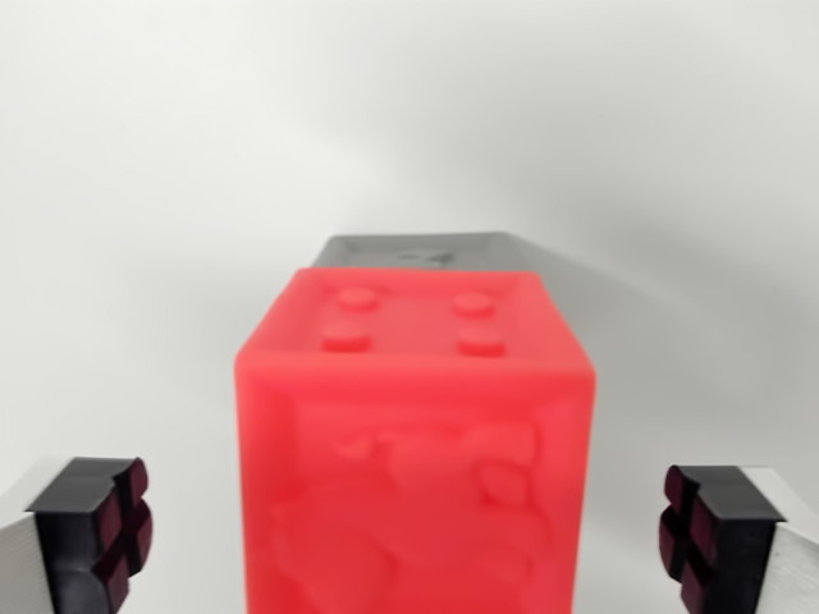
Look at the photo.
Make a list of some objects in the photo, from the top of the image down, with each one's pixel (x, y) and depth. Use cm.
gray block: [465, 251]; 18.4 cm
red toy block: [413, 441]; 10.2 cm

